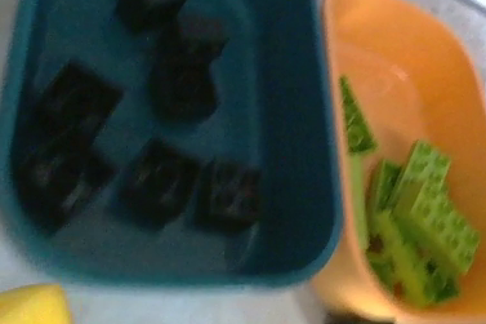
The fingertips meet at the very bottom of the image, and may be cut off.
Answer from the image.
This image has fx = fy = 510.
From the wrist camera view, is the small black plastic brick at (156, 190) on the gripper's left side? Format: JSON

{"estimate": true}

Give me the fingertip distance to the orange-yellow tub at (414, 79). [cm] Format: JSON

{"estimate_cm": 38.5}

How much approach distance remains between the fingertips and the small black plastic brick at (156, 190)? [cm] Format: JSON

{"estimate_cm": 15.2}

